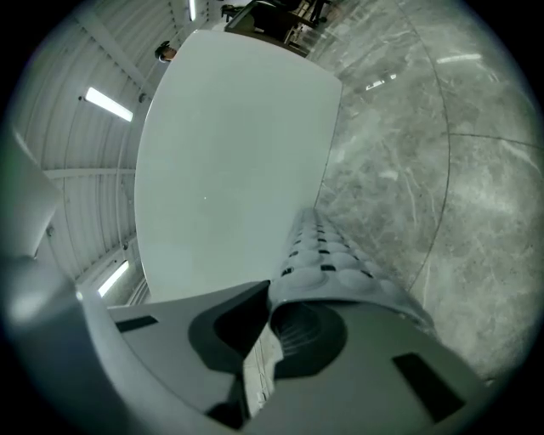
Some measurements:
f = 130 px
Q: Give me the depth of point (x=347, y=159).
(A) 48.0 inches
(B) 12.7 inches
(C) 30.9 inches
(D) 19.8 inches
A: (B) 12.7 inches
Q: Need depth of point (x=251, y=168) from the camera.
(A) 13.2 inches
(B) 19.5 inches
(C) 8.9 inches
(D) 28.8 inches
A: (A) 13.2 inches
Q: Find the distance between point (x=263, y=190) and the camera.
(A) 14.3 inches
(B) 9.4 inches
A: (A) 14.3 inches
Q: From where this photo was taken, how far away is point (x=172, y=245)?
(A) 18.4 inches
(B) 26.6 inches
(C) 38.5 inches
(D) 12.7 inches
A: (D) 12.7 inches
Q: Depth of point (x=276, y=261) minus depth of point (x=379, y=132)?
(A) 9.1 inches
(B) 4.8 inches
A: (A) 9.1 inches
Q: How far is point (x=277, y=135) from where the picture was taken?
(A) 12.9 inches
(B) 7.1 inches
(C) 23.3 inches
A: (A) 12.9 inches
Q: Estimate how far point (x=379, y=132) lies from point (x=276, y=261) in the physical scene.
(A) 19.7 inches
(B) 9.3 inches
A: (A) 19.7 inches
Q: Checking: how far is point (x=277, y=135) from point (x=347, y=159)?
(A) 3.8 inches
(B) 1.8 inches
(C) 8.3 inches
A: (C) 8.3 inches
